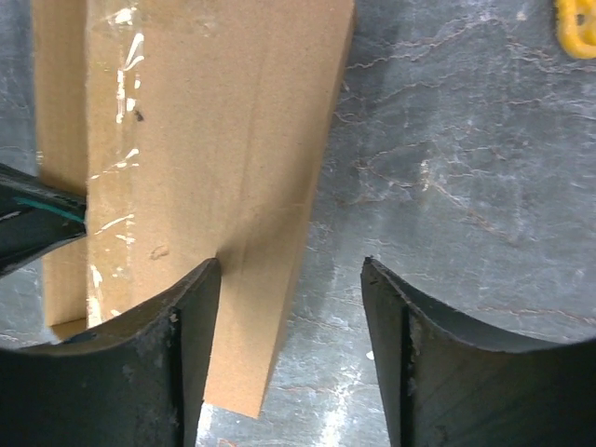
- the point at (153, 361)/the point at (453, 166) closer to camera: the point at (153, 361)
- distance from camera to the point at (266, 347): 6 inches
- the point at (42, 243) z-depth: 7 inches
